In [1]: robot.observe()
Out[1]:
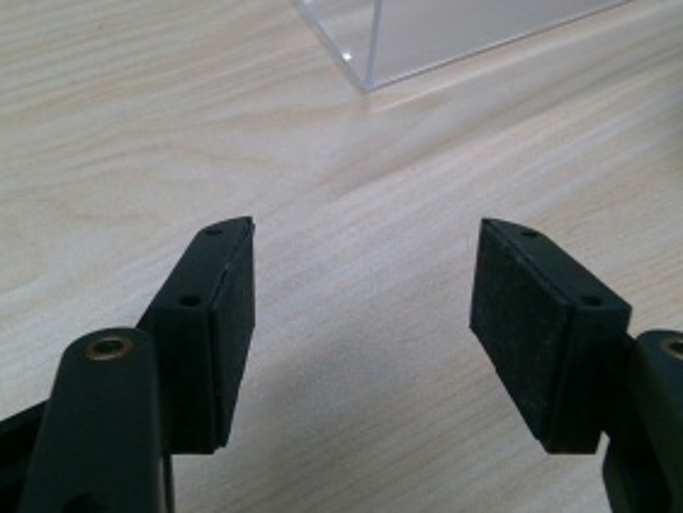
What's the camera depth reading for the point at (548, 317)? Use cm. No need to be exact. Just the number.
8
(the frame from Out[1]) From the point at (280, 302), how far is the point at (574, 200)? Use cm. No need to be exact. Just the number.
9
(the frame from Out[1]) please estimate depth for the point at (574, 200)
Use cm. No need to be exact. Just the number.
16
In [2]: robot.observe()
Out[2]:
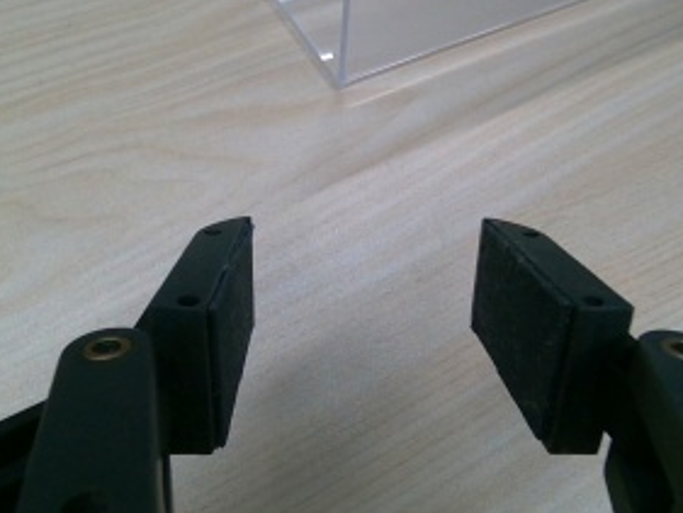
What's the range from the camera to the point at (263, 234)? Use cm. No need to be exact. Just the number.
14
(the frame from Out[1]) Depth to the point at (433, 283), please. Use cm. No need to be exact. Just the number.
14
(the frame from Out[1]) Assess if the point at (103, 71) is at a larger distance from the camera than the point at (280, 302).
Yes.
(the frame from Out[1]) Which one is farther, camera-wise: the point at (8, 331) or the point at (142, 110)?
point at (142, 110)
